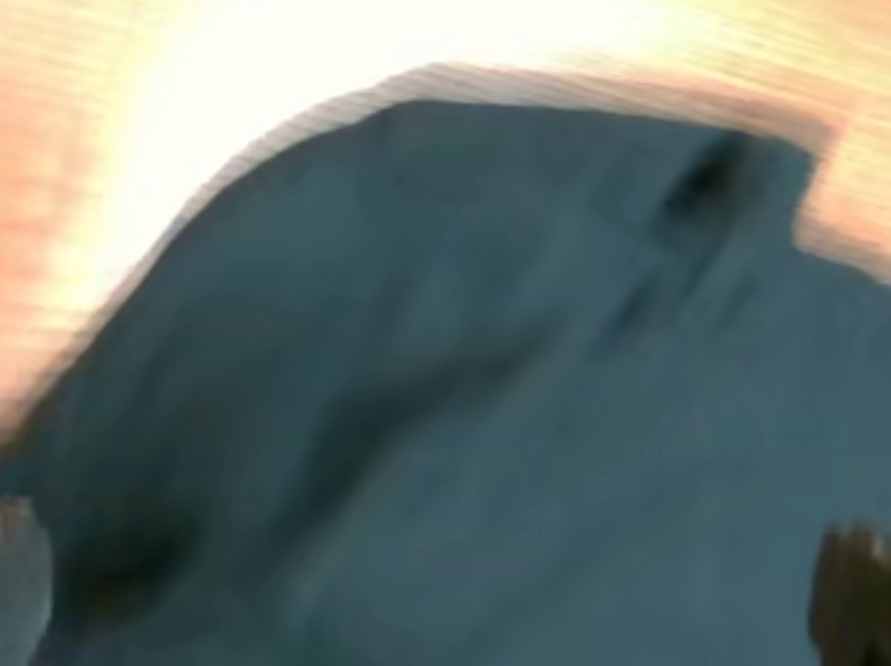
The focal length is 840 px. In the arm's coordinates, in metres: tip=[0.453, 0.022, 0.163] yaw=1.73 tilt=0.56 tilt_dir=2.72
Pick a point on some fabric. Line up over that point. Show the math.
Fabric: pixel (448, 450)
Going straight down, the gripper lands at: (252, 366)
Error right in the picture ≈ 0.062 m
Error up in the picture ≈ -0.028 m
Picture right, in the arm's axes = (cos(yaw), sin(yaw)) = (cos(1.73), sin(1.73)) = (-0.159, 0.987)
Picture up, in the arm's axes = (-sin(yaw), cos(yaw)) = (-0.987, -0.159)
Move = error right * picture right + error up * picture up = 0.062 * (-0.159, 0.987) + (-0.028) * (-0.987, -0.159) = (0.018, 0.066) m
New position = tip + move = (0.453, 0.022) + (0.018, 0.066) = (0.471, 0.088) m
Length of the move = sqrt(0.018^2 + 0.066^2) = 0.068 m
Lined up to begin with (within 0.02 m)? 0.068 >= 0.02, so no
